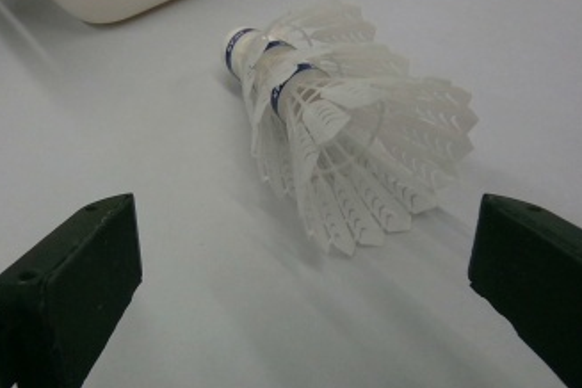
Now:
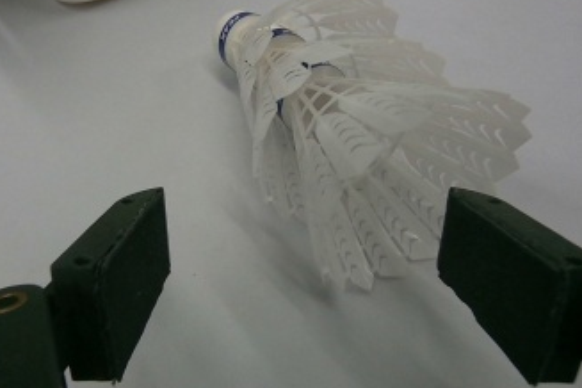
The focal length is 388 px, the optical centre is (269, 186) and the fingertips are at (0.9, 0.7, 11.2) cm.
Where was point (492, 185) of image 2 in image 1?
[454, 167]
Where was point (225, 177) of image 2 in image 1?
[229, 165]
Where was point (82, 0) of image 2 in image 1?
[107, 21]
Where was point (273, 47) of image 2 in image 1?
[270, 55]
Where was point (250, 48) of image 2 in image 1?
[252, 56]
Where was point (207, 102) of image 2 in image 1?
[215, 106]
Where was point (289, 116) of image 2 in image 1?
[283, 110]
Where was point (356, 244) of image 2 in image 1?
[340, 218]
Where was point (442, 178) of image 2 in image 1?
[414, 163]
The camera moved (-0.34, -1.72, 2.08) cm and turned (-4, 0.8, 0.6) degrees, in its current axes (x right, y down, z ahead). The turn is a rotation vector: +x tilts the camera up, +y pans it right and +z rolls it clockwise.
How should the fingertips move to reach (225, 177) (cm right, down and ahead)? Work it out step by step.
Same point in image 1: (229, 165)
Lens distortion: small
Corrected for the turn = (229, 165) rotated by (4, -0.8, -0.6) degrees = (223, 138)
Parallax in y = 138 - 177 = -39 px
Pixels from centre = 138 - 186 = -48 px
Depth = (focal length × move down - pixels from centre × move ahead) / parallax = (388 × (-1.72) - (-48) × 2.08) / (-39) = (-667.36 - (-99.84)) / (-39) = -567.52 / (-39) = 14.6 cm
Right of the camera = (x - centre x) × depth / focal length = (225 - 269) × 14.6 / 388 = -1.7 cm
Down from the camera = (y - centre y) × depth / focal length = (177 - 186) × 14.6 / 388 = -0.3 cm
From the fingertips = (right, down, depth) - fingertips = (-1.7, -0.3, 14.6) - (0.9, 0.7, 11.2) = (-2.6, -1.0, 3.4) cm
Is that point where the fingertips would close? no
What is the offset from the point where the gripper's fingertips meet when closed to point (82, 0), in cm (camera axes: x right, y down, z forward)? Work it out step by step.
Same point in image 1: (107, 21)
Lens distortion: small
Corrected for the turn = (107, 21) rotated by (4, -0.8, -0.6) degrees = (93, -11)
Parallax in x = 93 - 82 = 11 px
Pixels from centre = 93 - 269 = -176 px
Depth = (focal length × move right - pixels from centre × move ahead) / parallax = (388 × (-0.34) - (-176) × 2.08) / 11 = (-131.92 - (-366.08)) / 11 = 234.16 / 11 = 21.3 cm
Right of the camera ≈ -10.4 cm
Down from the camera ≈ -10.3 cm
From the fingertips = (right, down, depth) - fingertips = (-10.4, -10.3, 21.3) - (0.9, 0.7, 11.2) = (-11.3, -11.0, 10.1) cm
Is that point where the fingertips would close? no
